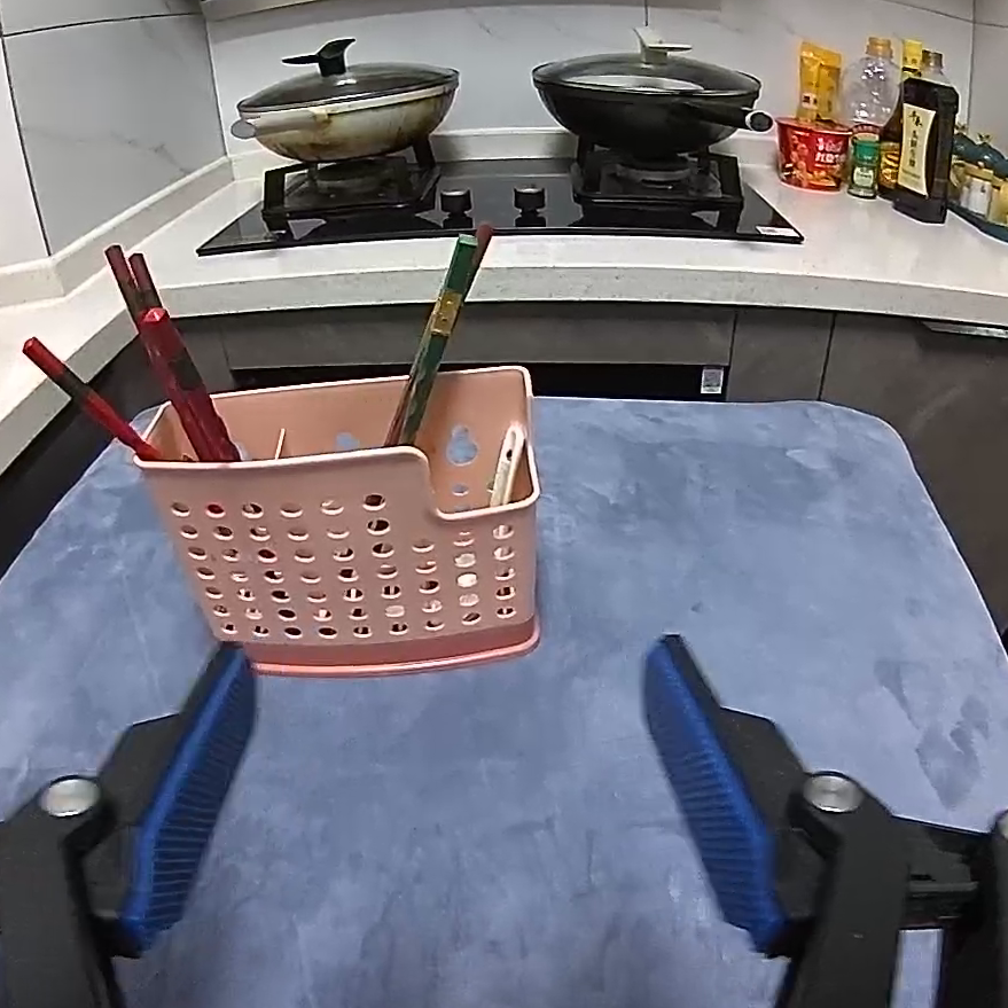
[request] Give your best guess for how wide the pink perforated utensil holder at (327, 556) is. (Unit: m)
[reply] 0.176 metres.
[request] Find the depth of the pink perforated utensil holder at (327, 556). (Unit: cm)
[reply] 32.9 centimetres.
